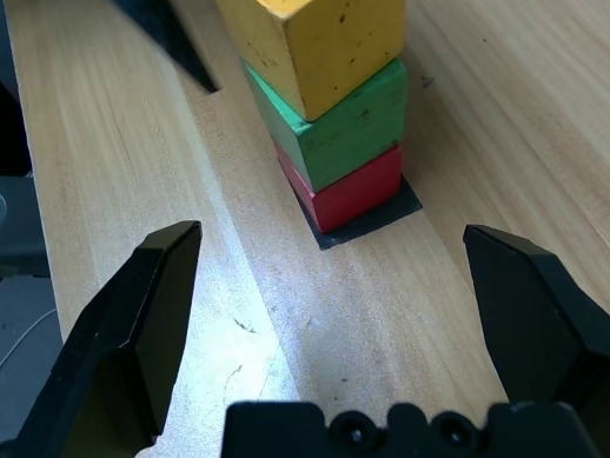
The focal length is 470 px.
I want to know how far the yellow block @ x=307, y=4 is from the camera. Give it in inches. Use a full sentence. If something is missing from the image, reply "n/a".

The scene depth at the yellow block @ x=307, y=4 is 4.2 inches.

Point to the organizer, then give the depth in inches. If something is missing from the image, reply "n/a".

n/a

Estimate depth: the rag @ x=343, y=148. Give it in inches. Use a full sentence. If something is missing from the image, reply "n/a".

n/a

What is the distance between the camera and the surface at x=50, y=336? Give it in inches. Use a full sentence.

The surface at x=50, y=336 has a depth from the camera of 41.2 inches.

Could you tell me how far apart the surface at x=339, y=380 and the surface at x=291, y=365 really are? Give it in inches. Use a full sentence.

As the crow flies, the surface at x=339, y=380 to the surface at x=291, y=365 is 0.8 inches.

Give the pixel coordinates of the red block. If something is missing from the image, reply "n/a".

x=357, y=193

